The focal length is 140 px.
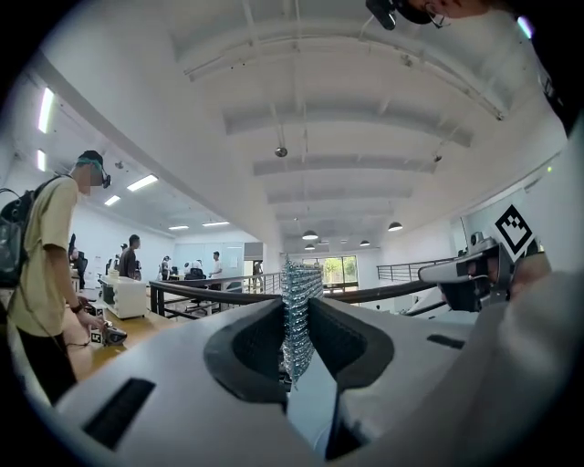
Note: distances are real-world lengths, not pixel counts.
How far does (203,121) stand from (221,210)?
151.1 centimetres

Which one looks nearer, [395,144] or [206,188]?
[206,188]

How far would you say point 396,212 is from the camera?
5.50 metres

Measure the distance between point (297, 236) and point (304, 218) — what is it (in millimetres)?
1484

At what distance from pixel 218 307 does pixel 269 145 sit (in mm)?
3599

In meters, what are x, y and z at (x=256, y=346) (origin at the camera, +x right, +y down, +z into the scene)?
(-0.022, 0.069, 0.068)

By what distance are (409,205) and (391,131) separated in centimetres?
407.4

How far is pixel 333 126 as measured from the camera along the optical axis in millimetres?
2328

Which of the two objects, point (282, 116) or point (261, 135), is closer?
point (282, 116)

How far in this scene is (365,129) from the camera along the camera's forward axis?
92.65 inches

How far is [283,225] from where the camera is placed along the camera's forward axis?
634.3 cm

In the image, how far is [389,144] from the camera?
104.75 inches

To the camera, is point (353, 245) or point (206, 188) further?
point (353, 245)

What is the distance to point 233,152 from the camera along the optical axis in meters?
2.54

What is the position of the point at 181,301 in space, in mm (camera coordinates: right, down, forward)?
(-1442, 887, 1364)

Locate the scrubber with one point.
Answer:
[296,300]

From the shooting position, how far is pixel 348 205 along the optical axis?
5.22 metres

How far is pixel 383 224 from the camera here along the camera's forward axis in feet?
20.67
